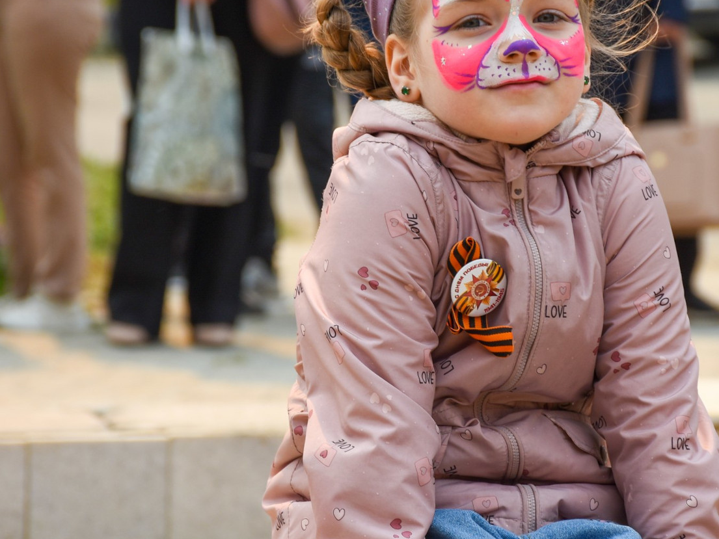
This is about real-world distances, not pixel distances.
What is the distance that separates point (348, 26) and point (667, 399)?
838 mm

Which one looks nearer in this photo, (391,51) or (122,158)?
(391,51)

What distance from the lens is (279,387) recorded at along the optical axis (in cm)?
856

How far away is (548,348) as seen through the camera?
4.58 metres

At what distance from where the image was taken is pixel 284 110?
35.7ft

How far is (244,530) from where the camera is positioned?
7038mm

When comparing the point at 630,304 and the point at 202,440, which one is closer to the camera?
the point at 630,304

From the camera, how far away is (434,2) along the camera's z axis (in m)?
4.68

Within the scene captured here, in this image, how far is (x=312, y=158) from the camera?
11.0m

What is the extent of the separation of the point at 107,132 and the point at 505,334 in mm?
17494

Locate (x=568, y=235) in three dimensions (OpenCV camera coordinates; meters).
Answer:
(0.32, -0.05, 4.64)

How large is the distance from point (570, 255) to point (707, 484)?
408 millimetres

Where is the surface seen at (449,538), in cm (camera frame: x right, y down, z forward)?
(13, 39, 440)

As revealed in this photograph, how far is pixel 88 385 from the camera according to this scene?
864cm

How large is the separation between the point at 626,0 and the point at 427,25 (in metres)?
5.37

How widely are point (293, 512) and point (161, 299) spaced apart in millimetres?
5176

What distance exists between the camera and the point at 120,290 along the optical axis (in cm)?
971

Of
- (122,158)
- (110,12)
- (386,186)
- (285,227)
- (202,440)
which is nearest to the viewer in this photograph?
(386,186)

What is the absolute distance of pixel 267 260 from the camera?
11814 millimetres

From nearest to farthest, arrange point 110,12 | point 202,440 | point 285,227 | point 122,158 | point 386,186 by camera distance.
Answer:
1. point 386,186
2. point 202,440
3. point 122,158
4. point 285,227
5. point 110,12

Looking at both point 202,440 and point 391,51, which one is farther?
point 202,440

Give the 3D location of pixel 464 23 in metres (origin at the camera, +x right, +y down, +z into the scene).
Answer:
(0.16, -0.38, 4.68)

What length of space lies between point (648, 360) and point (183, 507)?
2.51 meters
